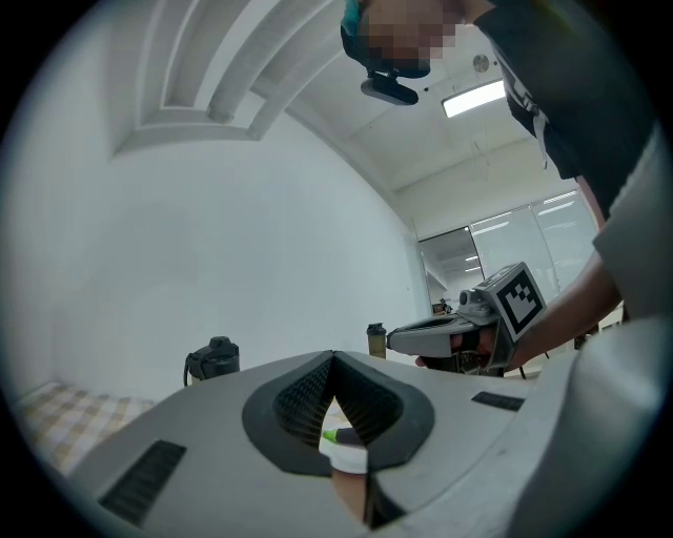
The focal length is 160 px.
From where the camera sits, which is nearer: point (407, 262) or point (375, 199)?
point (375, 199)

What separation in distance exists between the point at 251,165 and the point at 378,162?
94.46 inches

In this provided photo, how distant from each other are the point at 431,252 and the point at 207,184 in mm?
3535

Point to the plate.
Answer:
(346, 458)

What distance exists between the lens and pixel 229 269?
47.5 cm

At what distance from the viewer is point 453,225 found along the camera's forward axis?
2.41 meters

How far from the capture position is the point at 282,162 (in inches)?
29.91

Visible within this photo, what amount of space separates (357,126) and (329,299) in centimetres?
214.5

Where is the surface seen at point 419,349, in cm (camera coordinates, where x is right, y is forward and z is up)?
(9.5, 16.1, -9.5)

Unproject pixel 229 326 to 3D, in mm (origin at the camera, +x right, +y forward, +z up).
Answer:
(-342, 431, -185)

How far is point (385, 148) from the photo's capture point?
206.7 centimetres

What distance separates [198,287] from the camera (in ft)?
1.28

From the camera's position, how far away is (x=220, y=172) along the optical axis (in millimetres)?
495

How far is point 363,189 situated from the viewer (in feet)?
4.85

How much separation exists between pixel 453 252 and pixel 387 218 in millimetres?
2086

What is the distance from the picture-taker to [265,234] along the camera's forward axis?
0.61m

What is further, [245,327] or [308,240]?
[308,240]

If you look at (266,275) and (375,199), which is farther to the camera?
(375,199)
